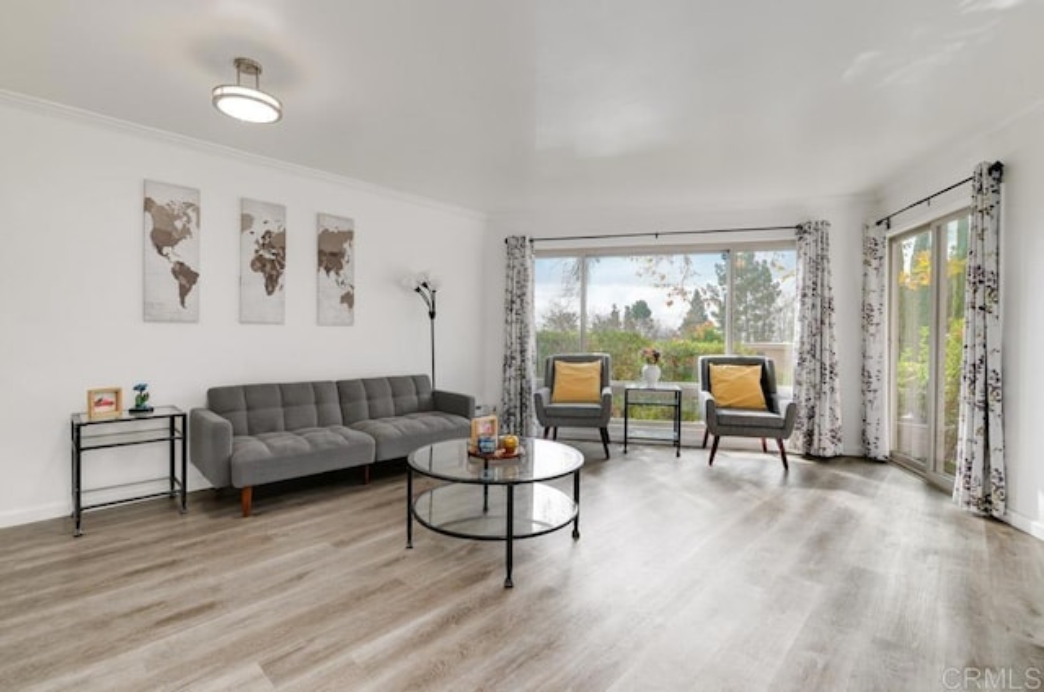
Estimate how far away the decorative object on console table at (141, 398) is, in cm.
330.7
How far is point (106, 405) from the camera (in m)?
3.17
